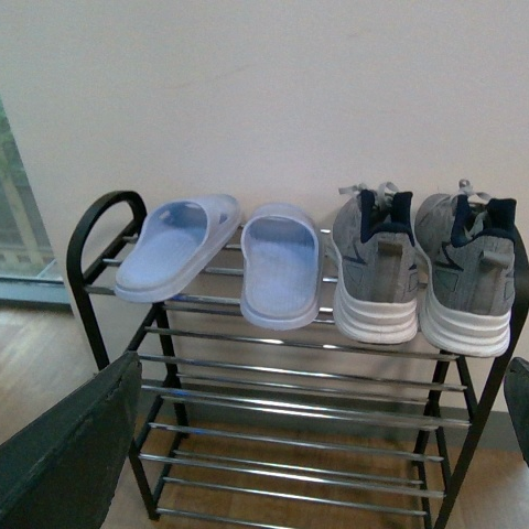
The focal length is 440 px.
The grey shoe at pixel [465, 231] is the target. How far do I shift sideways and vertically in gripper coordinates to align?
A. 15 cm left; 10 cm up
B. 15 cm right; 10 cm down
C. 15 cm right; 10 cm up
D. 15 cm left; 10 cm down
B.

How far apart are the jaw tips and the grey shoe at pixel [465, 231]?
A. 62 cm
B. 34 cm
B.

